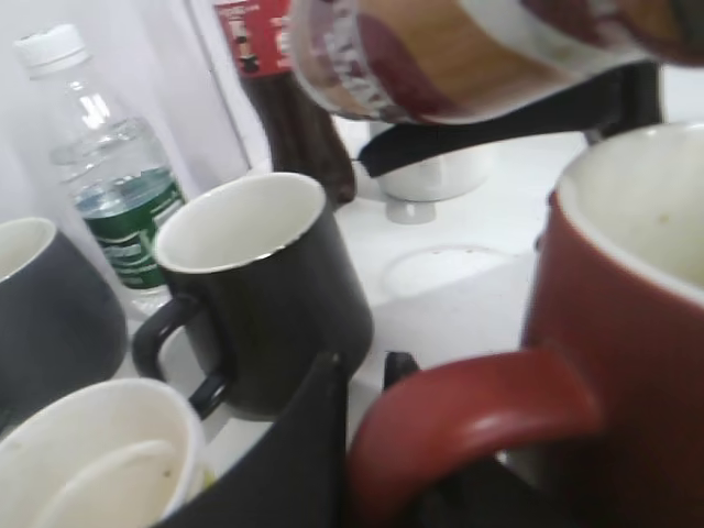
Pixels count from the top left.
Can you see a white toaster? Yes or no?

no

Where in the image can you see a cola bottle?

column 289, row 111

